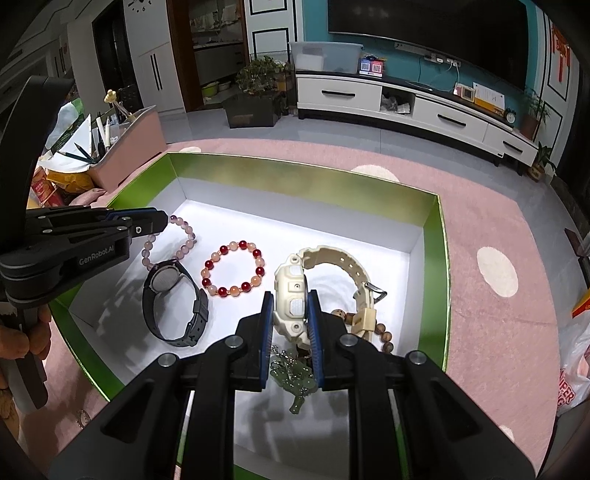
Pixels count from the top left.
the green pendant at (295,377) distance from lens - 12.8 centimeters.
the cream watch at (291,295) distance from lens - 11.0 centimeters.
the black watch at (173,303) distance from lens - 17.7 centimeters.
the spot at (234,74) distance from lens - 277.9 centimeters.
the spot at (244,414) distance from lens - 11.8 centimeters.
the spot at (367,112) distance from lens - 135.6 centimeters.
